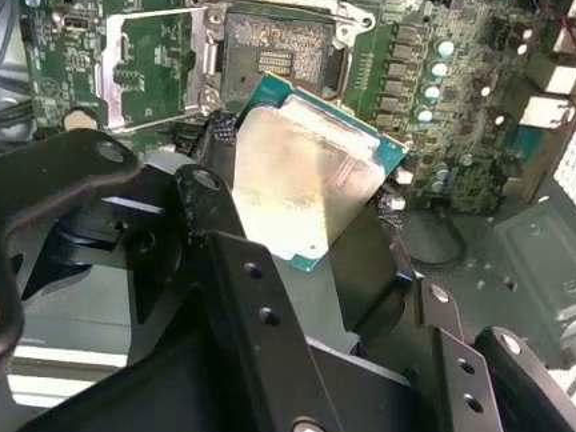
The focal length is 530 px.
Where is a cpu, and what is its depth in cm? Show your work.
Location: (302, 183)
Endpoints: (234, 139), (359, 211)
Apparent span = √((359 − 234)² + (211 − 139)²) = 144 px
Physical span ≈ 4.1 cm
Distance from the camera = focal length × physical span / apparent span = 530 × 4.1 / 144 = 15.1 cm
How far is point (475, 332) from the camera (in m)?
0.272
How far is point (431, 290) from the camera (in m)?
0.119
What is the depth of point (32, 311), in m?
0.245
